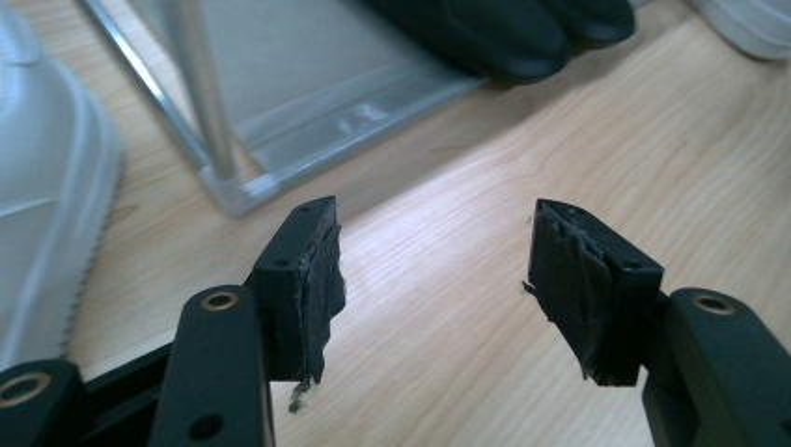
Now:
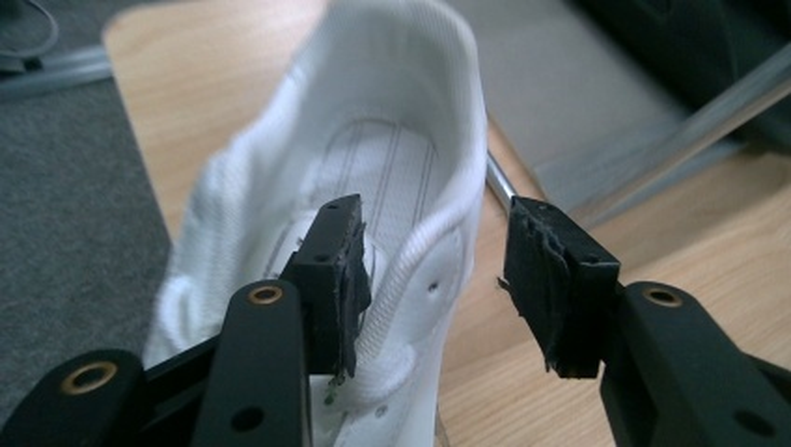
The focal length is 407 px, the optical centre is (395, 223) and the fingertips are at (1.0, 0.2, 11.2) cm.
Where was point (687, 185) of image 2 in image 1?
[424, 124]
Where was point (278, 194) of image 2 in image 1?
out of view
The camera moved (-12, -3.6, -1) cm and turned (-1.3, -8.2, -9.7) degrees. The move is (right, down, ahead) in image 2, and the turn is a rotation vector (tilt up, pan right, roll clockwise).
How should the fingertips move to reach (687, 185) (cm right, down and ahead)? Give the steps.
In image 1: (424, 124)
Lens distortion: small
Corrected for the turn = (424, 124) rotated by (1.3, 8.2, 9.7) degrees = (501, 123)
Shift in x = 501 - 687 = -186 px
Pixels from centre = 501 - 395 = 106 px
Depth = (focal length * move right - pixels from centre * move ahead) / shift = (407 * (-12) - 106 * (-1)) / (-186) = (-4884 - (-106)) / (-186) = -4778 / (-186) = 25.7 cm
Right of the camera ~ 18.7 cm
Down from the camera ~ -2.4 cm
Offset = (right, down, depth) - fingertips = (18.7, -2.4, 25.7) - (1.0, 0.2, 11.2) = (17.7, -2.6, 14.5) cm
Is that point where the fingertips would close? no
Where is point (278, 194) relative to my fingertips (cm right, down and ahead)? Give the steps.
In image 1: out of view, so can't triangulate
Depth by eye ~ 18.2 cm
Right of the camera = (x - centre x) * depth / focal length = (278 - 395) * 18.2 / 407 = -5.2 cm
Down from the camera = (y - centre y) * depth / focal length = (194 - 223) * 18.2 / 407 = -1.3 cm
Offset = (right, down, depth) - fingertips = (-5.2, -1.3, 18.2) - (1.0, 0.2, 11.2) = (-6.2, -1.5, 7.0) cm
Is that point where the fingertips would close? no
